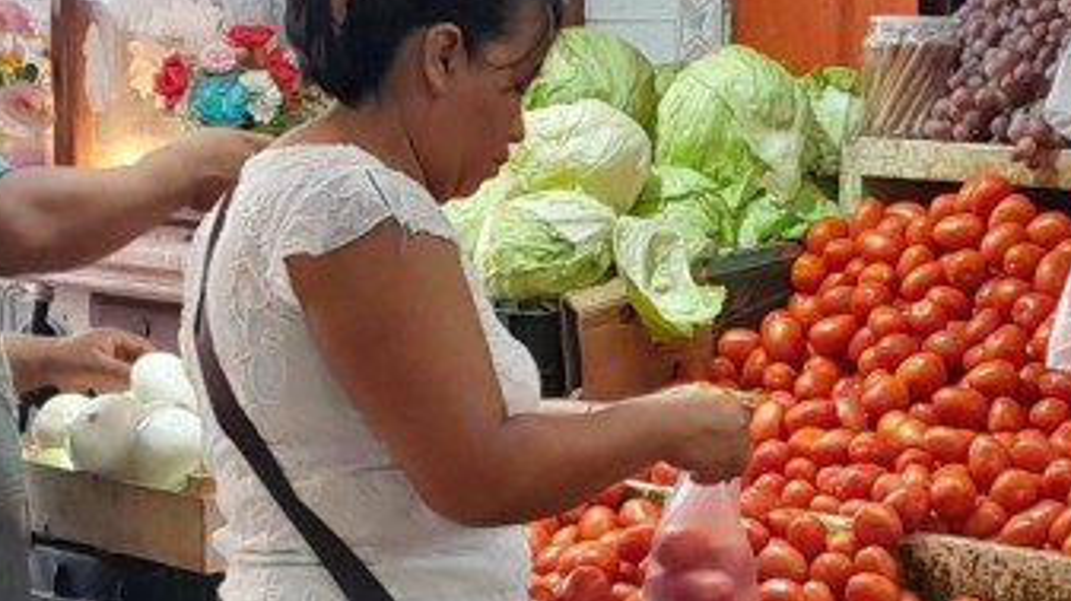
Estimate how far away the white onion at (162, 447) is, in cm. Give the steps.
Endpoints: (166, 405), (166, 490)
True size ≈ 12.0 cm
Size in pixels = 490 − 405 = 85 px
Focal length ≈ 2740 px
Distance = focal length × true size ÷ size in pixels = 2740 × 12.0 ÷ 85 = 386.8 cm
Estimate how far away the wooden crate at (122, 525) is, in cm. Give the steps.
Endpoints: (28, 504), (216, 522)
True size ≈ 27.4 cm
Size in pixels = √((216 − 28)² + (522 − 504)²) = 189 px
Distance = focal length × true size ÷ size in pixels = 2740 × 27.4 ÷ 189 = 397.2 cm
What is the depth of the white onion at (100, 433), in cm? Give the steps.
Endpoints: (107, 393), (107, 474)
True size ≈ 11.6 cm
Size in pixels = 474 − 393 = 81 px
Distance = focal length × true size ÷ size in pixels = 2740 × 11.6 ÷ 81 = 392.4 cm
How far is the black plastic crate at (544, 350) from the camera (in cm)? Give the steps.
Endpoints: (546, 300), (546, 398)
True size ≈ 16.6 cm
Size in pixels = 398 − 300 = 98 px
Distance = focal length × true size ÷ size in pixels = 2740 × 16.6 ÷ 98 = 464.1 cm
